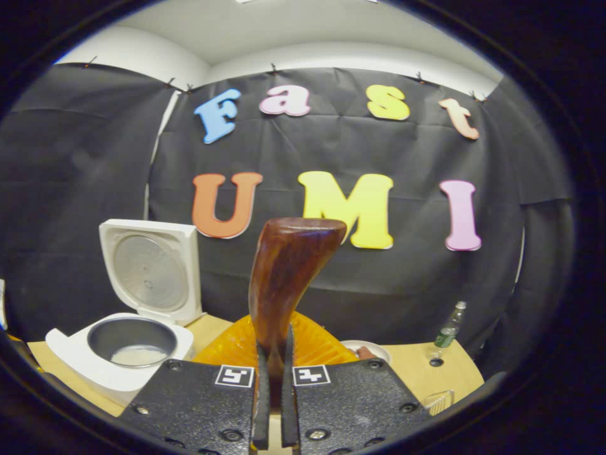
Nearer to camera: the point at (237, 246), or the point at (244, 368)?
the point at (244, 368)
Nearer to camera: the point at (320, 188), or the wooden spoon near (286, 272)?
the wooden spoon near (286, 272)
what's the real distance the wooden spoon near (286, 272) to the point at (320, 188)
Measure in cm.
67.2cm
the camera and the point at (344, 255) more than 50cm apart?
yes
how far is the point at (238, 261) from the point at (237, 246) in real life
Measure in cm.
6.2cm
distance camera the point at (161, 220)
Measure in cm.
68.6cm
